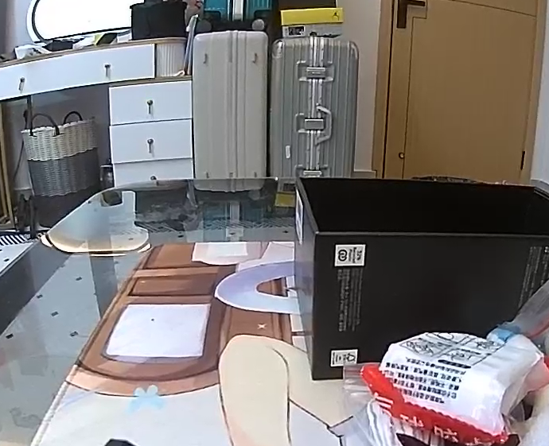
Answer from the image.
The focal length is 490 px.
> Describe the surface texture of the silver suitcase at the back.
It has vertical ridges running down its shell.
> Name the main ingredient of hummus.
Chickpeas
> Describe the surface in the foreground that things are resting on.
It is a glossy tabletop with a cartoon-style illustrated mat or print on it.
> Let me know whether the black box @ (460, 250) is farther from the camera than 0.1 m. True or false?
True.
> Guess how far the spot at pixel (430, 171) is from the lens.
2.535 m.
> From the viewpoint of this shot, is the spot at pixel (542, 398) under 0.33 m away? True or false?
True.
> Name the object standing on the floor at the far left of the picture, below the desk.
It is a woven basket with handles.
